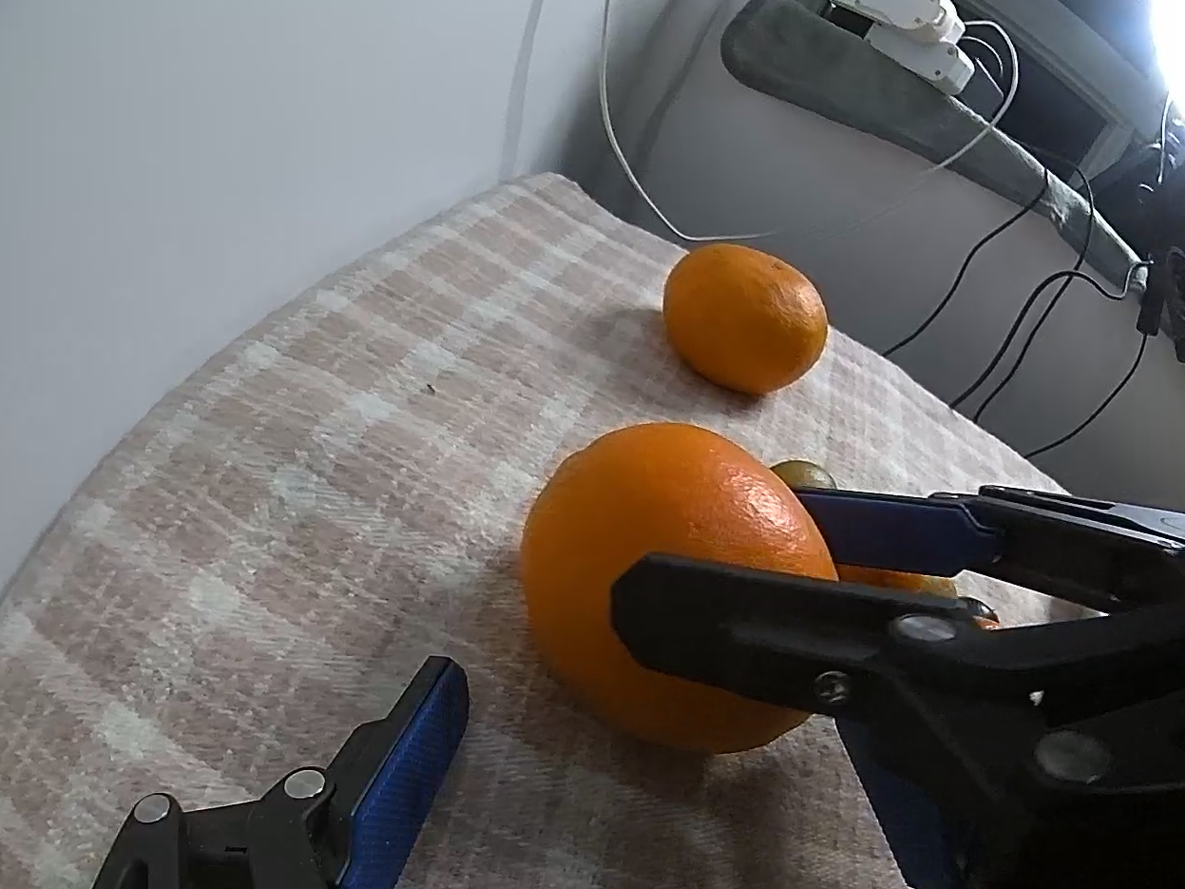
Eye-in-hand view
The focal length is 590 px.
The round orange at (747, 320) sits 222 millimetres from the camera.
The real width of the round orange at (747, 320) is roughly 72 millimetres.
